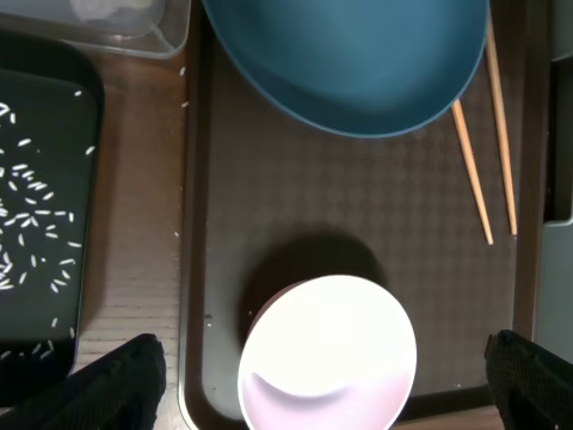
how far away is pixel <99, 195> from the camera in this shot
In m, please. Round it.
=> 0.25
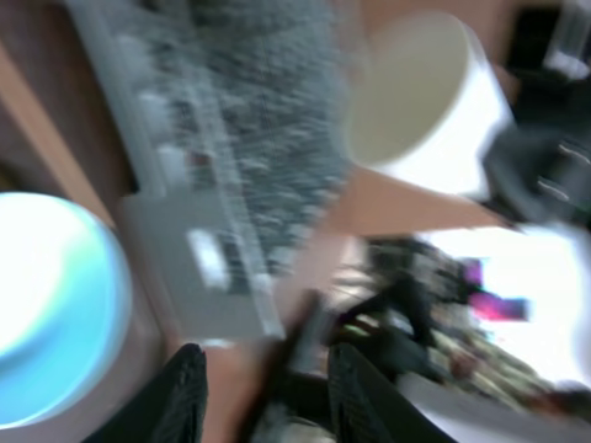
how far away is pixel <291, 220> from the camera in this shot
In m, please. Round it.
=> 0.49
